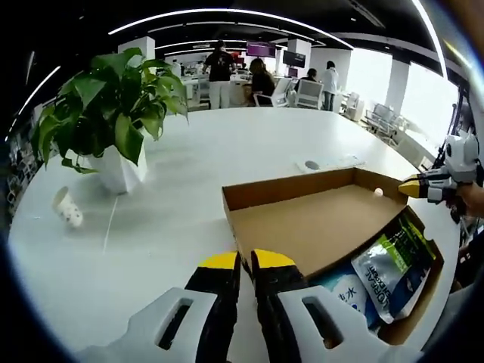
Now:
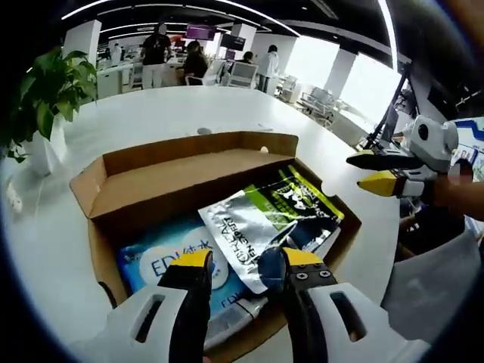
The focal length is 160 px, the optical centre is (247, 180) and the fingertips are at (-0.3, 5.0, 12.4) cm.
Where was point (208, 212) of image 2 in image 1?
[358, 262]
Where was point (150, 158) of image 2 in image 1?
[274, 195]
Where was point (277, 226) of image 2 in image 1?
[402, 271]
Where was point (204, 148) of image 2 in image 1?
[324, 186]
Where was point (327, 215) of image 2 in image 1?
[426, 258]
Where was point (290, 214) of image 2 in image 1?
[408, 259]
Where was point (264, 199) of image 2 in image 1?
[393, 247]
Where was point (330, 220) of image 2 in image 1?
[428, 261]
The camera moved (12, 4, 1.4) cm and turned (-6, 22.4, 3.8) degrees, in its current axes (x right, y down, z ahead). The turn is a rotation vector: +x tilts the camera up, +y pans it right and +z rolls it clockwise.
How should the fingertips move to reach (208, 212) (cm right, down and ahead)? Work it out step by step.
In image 1: (358, 262)
Lens distortion: too large to triangulate
Estimated depth ~ 17.7 cm
Right of the camera ~ -4.4 cm
Down from the camera ~ 3.7 cm
Offset = (right, down, depth) - fingertips = (-4.4, 3.7, 17.7) - (-0.3, 5.0, 12.4) = (-4.1, -1.3, 5.3) cm
Is that point where the fingertips would close? no
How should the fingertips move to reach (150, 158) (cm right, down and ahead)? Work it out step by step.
In image 1: (274, 195)
Lens distortion: too large to triangulate
Estimated depth ~ 24.8 cm
Right of the camera ~ -17.3 cm
Down from the camera ~ -3.9 cm
Offset = (right, down, depth) - fingertips = (-17.3, -3.9, 24.8) - (-0.3, 5.0, 12.4) = (-17.0, -8.9, 12.4) cm
Is that point where the fingertips would close? no
